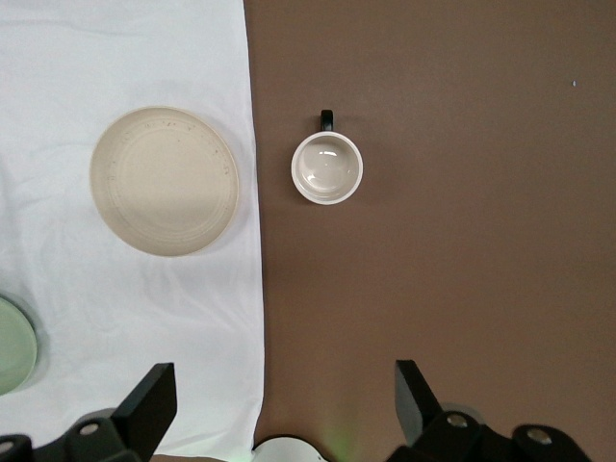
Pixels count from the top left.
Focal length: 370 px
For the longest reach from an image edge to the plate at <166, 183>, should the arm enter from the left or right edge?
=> right
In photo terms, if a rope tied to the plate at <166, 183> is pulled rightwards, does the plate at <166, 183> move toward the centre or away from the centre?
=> toward the centre
